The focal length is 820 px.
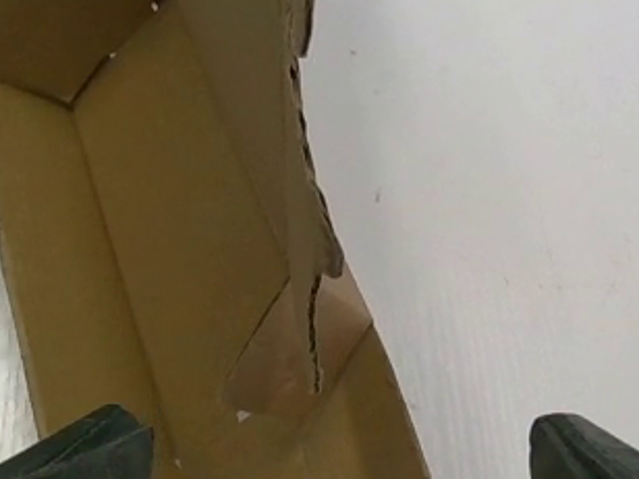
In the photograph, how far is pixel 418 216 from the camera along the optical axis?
15.59 inches

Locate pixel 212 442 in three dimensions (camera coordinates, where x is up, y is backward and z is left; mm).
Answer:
(-68, -270, 36)

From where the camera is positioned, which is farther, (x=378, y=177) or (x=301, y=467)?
(x=378, y=177)

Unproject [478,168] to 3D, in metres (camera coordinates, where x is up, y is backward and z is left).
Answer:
(0.035, -0.415, -0.080)

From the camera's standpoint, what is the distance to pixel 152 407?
11.37 inches

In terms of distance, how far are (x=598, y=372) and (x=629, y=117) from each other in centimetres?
15.6

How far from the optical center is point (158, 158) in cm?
31.9

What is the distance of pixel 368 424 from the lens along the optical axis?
22.1 cm

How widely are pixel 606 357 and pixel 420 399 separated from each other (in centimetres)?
9.3

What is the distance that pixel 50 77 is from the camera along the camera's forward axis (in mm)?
351

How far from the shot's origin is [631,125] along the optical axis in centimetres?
44.1

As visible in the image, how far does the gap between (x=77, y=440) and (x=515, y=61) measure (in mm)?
386

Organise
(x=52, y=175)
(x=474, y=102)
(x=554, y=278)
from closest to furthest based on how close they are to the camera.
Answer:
(x=52, y=175), (x=554, y=278), (x=474, y=102)

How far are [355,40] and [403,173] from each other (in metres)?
0.09

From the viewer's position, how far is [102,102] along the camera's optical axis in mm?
350

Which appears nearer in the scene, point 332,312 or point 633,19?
point 332,312

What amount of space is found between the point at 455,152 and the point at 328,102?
0.07 metres

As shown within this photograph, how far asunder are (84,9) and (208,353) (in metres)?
0.15

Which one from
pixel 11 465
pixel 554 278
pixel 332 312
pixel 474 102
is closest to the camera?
pixel 11 465

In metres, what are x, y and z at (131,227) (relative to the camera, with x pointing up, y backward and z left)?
(0.004, -0.323, 0.073)

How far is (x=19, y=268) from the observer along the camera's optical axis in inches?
11.56

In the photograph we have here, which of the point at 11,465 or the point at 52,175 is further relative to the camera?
the point at 52,175

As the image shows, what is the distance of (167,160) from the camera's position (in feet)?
1.03
